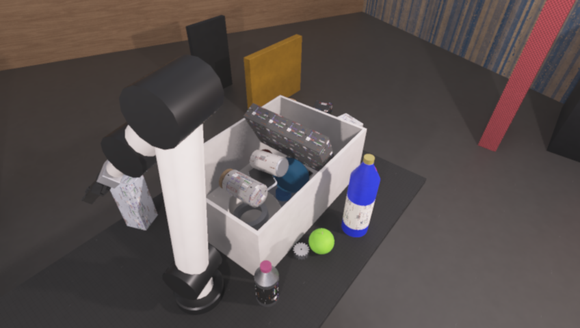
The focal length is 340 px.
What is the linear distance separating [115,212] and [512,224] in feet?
7.998

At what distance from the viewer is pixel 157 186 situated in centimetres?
225.7

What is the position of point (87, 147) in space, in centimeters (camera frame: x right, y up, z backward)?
(-154.6, 12.3, -256.2)

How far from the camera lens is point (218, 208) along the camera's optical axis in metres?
0.920

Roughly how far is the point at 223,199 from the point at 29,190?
176.7 cm

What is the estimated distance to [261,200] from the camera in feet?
3.307

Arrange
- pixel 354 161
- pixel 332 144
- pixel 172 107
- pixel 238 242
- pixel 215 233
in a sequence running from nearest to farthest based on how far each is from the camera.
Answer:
pixel 172 107 → pixel 238 242 → pixel 215 233 → pixel 354 161 → pixel 332 144

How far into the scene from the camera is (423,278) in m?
1.759

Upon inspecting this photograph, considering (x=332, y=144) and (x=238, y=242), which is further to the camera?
(x=332, y=144)

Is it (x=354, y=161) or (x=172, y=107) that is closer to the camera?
(x=172, y=107)

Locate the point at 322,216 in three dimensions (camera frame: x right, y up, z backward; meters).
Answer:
(0.115, -0.188, -1.185)

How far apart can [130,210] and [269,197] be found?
44.8cm

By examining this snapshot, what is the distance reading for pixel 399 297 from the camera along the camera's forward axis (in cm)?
167.8

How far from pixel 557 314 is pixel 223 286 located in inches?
65.77

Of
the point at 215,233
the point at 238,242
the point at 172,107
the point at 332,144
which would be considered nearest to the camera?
the point at 172,107

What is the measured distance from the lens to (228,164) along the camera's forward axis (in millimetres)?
1284

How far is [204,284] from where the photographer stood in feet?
2.823

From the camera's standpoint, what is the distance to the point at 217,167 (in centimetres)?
123.5

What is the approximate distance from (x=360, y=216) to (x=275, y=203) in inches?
11.00

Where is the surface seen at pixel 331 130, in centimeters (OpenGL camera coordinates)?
(16.2, 13.2, -131.1)

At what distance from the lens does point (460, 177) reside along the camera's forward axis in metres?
2.356

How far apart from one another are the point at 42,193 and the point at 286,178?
189.0 centimetres
